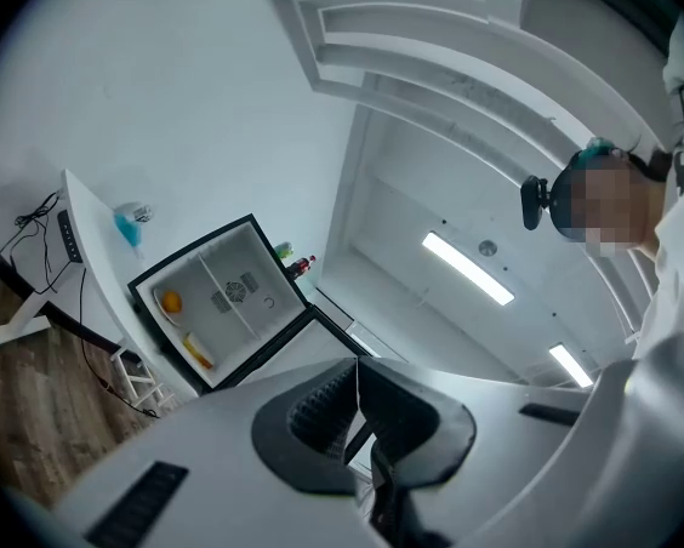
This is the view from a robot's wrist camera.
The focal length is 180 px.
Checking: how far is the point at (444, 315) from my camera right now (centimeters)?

281.9cm

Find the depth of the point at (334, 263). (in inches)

129.4in

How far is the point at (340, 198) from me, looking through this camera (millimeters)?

2198mm

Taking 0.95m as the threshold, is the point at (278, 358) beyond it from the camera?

nope

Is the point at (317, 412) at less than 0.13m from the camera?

yep

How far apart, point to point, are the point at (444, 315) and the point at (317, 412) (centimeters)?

331.5cm

